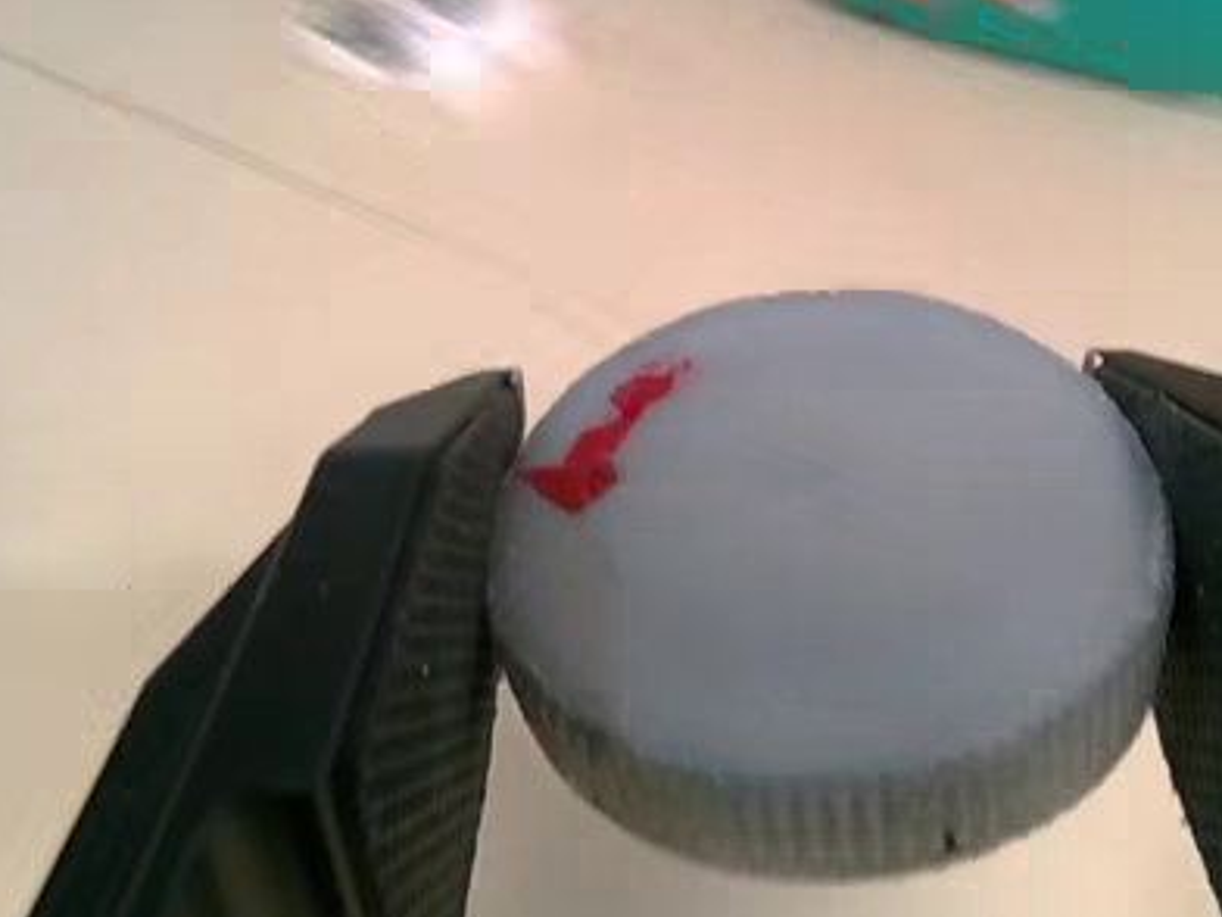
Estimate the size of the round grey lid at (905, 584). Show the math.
True span ≈ 4.4 cm
Edges: (490, 584), (1167, 584)
Span in pixels = 1167 - 490 = 677 px
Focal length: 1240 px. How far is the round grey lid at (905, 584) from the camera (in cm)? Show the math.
Distance = focal length × true span / span in pixels = 1240 × 4.4 / 677 = 8.1 cm
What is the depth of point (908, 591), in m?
0.08
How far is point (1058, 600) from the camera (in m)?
0.07
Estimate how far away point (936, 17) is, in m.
0.50
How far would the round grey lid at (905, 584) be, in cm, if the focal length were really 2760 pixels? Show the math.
Distance = focal length × true span / span in pixels = 2760 × 4.4 / 677 = 17.9 cm
